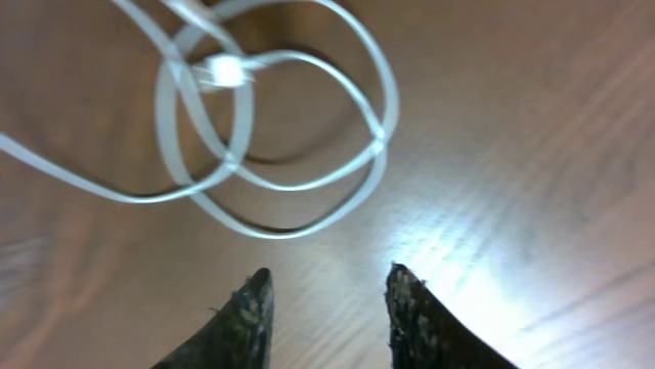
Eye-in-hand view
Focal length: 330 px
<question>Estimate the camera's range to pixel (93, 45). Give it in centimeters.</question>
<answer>approximately 15.5 centimeters</answer>
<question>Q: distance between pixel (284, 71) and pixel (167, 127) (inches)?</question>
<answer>approximately 2.6 inches</answer>
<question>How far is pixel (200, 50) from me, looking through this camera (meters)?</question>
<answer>approximately 0.155 meters</answer>
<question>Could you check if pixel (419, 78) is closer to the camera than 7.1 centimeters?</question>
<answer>nope</answer>
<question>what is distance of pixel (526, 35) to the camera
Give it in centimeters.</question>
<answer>approximately 15.2 centimeters</answer>
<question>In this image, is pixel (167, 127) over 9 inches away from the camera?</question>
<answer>nope</answer>
